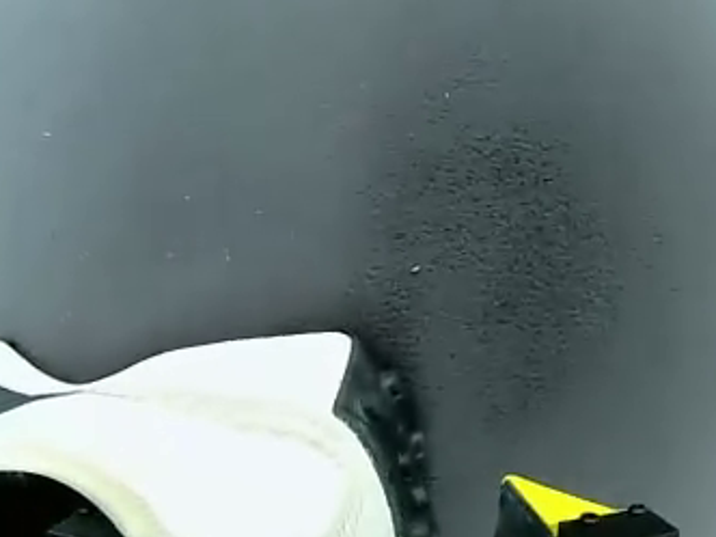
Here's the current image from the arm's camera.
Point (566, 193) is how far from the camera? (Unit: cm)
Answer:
It's 13.4cm away.
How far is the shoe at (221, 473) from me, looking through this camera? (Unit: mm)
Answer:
It's 66mm away.
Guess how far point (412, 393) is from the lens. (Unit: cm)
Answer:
I'd estimate 13.6cm.
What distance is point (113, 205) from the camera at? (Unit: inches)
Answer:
Point (113, 205) sits about 6.0in away.
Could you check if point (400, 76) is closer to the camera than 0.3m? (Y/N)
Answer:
Y
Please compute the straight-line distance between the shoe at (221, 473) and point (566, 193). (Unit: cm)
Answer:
12.6cm
